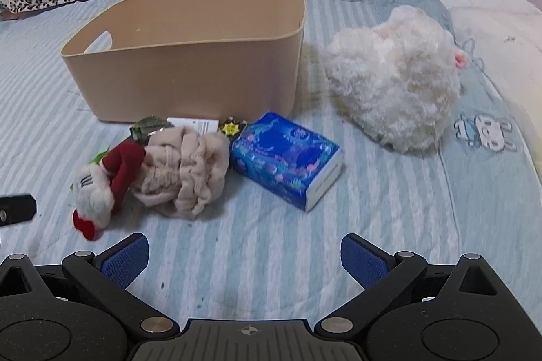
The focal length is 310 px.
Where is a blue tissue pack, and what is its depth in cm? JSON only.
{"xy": [285, 157], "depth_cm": 28.3}
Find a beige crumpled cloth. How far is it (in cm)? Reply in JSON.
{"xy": [185, 173], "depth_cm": 25.0}
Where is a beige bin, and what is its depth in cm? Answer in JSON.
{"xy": [185, 76], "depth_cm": 29.8}
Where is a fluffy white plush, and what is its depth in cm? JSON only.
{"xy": [394, 84], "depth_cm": 28.3}
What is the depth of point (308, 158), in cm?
28.1
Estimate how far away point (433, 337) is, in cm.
4.7
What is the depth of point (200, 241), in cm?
26.9
